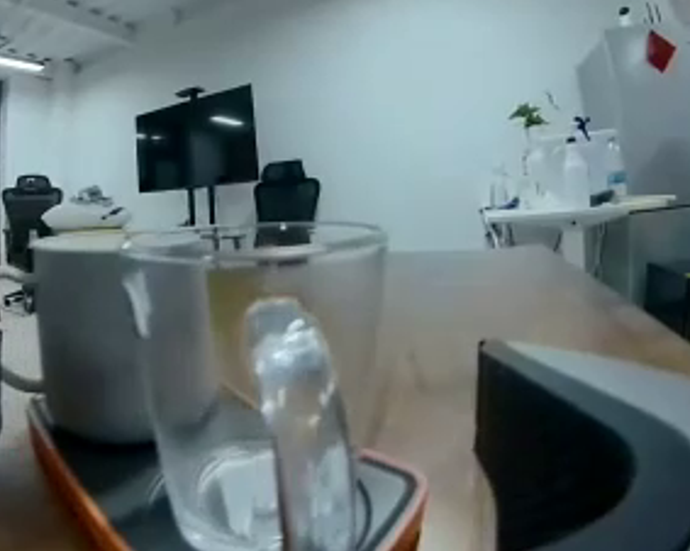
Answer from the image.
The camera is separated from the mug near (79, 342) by 13.1 cm.
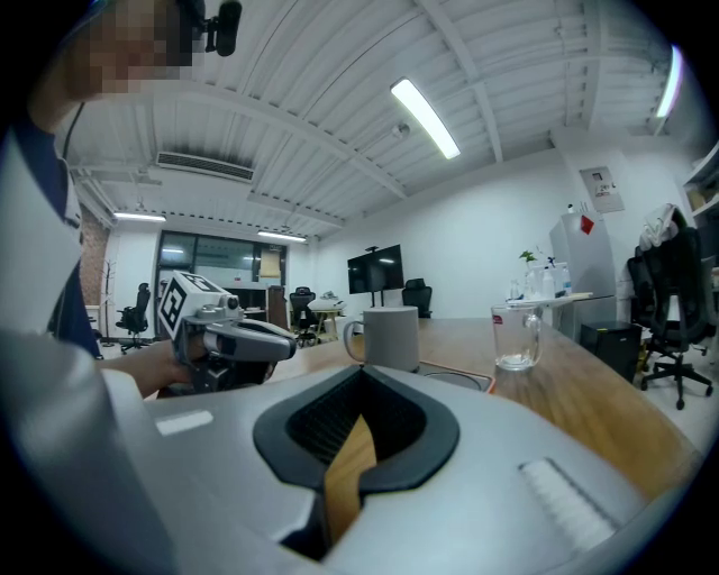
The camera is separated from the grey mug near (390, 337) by 22.2 cm.
